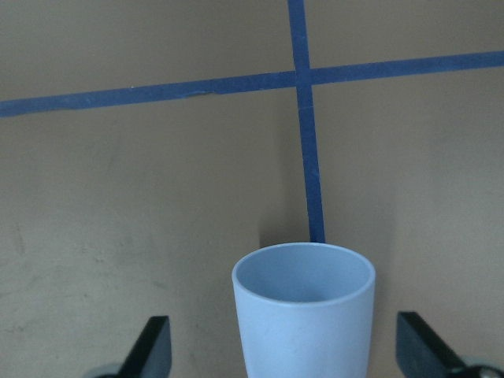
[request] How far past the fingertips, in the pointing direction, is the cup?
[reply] 2.8 inches
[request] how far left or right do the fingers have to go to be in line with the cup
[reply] right by 0.8 inches
